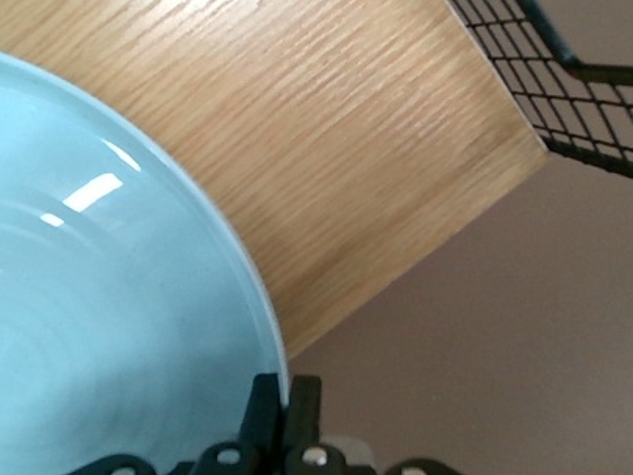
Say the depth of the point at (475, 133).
around 186 mm
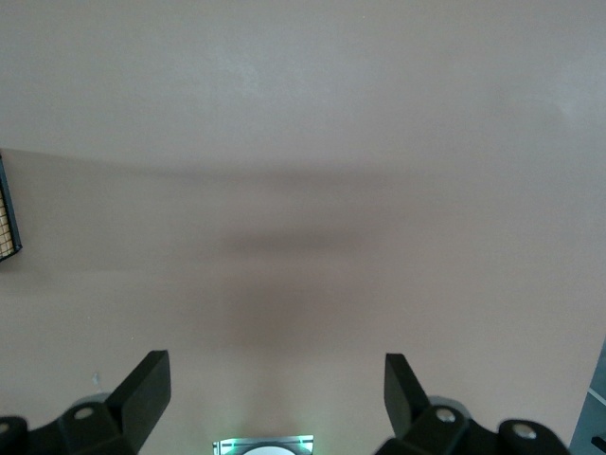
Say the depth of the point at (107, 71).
around 505 mm
